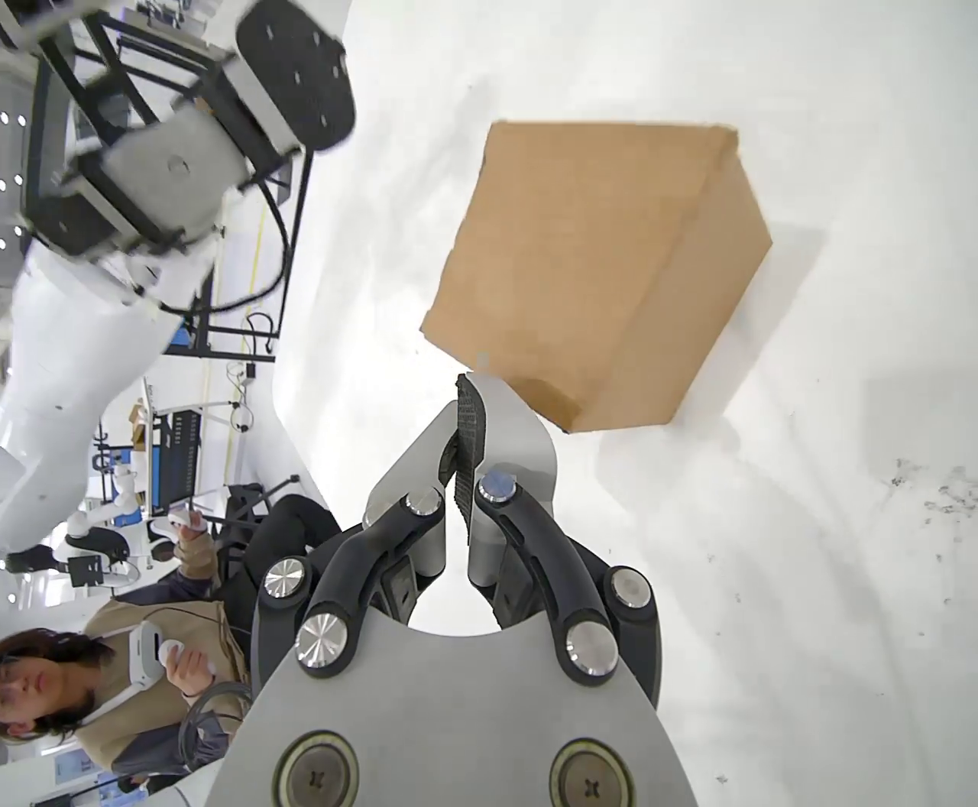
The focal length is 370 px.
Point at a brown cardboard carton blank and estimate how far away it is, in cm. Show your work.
Position in the image: (606, 253)
Edge pixels: (549, 418), (651, 125)
Size in the image = sqrt((651 - 549)^2 + (418 - 125)^2) = 310 px
Actual size: about 8.4 cm
Depth = focal length * actual size / size in the image = 370 * 8.4 / 310 = 10.0 cm
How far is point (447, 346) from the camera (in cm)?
14.3
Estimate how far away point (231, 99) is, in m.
0.161
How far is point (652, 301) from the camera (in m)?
0.095
